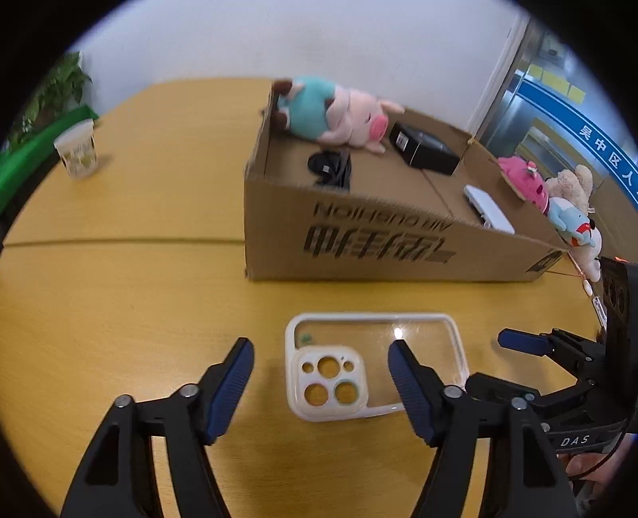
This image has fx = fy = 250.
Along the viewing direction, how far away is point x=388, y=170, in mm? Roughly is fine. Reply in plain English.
Around 329 mm.
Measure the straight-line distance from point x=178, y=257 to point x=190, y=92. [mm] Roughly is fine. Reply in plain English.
It comes to 591 mm.
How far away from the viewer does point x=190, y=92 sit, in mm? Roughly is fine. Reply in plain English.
446 mm or so.
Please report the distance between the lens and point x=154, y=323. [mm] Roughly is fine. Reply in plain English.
Looks like 146 mm.
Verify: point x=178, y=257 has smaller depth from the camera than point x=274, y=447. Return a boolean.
False
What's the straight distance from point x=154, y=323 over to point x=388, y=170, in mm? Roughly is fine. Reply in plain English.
Roughly 344 mm in a straight line.
